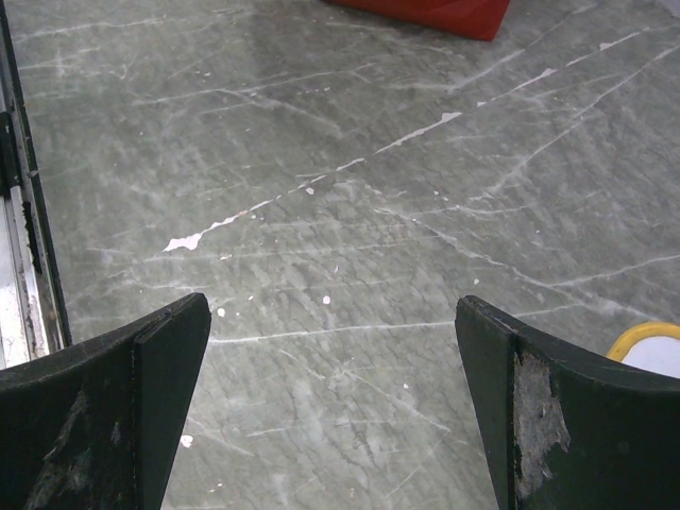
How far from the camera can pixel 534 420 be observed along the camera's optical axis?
0.091 m

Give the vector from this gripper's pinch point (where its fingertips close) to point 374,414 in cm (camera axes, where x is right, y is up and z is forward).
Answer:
(2.4, -11.2, 18.0)

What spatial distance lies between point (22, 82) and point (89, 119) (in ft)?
0.399

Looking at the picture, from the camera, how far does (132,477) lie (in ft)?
0.308

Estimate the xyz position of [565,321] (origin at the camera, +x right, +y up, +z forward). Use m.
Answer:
(0.180, -0.057, 0.344)

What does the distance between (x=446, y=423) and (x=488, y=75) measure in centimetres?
35.3

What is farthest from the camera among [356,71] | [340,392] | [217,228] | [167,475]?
[356,71]

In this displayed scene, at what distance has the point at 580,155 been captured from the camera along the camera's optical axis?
1.314 feet

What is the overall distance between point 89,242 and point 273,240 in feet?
0.615

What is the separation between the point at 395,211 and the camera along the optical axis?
0.395 m

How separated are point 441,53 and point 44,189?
45.7 centimetres

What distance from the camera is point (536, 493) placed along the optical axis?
0.299 ft

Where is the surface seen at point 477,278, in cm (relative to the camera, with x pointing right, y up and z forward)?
(11.3, -2.3, 36.4)

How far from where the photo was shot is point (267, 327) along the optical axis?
36.3 centimetres

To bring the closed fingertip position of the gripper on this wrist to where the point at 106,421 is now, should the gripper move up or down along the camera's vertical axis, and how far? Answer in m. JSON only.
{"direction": "down", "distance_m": 0.017}

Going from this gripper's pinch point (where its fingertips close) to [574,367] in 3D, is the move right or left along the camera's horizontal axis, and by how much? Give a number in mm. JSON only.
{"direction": "right", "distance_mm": 48}

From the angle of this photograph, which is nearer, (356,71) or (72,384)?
(72,384)

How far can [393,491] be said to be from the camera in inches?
12.14

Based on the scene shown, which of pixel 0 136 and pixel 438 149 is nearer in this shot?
pixel 438 149

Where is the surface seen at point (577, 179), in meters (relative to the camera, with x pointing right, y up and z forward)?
(0.217, 0.069, 0.391)

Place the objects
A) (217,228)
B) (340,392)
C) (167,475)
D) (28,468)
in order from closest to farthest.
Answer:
(28,468)
(167,475)
(340,392)
(217,228)

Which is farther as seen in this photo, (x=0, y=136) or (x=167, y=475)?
(x=0, y=136)

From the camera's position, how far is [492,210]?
38.7cm

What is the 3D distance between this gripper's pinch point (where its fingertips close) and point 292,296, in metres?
0.228

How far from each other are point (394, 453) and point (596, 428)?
0.278m

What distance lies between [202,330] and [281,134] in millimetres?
336

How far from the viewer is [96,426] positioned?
0.261 ft
